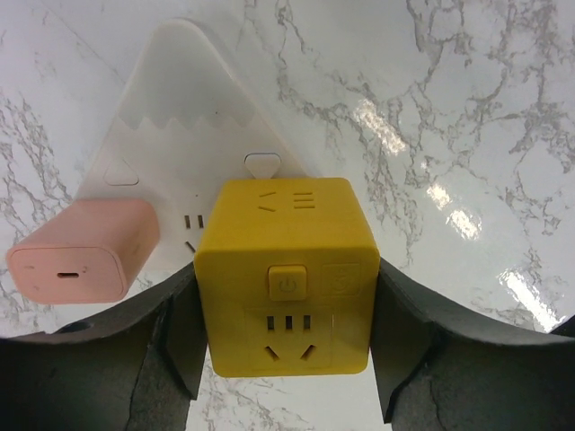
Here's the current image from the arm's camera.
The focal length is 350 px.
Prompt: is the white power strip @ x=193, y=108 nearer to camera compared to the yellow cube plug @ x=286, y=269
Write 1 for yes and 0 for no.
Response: 0

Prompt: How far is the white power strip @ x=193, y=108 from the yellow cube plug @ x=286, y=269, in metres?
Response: 0.082m

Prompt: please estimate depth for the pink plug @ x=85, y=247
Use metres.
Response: 0.128m

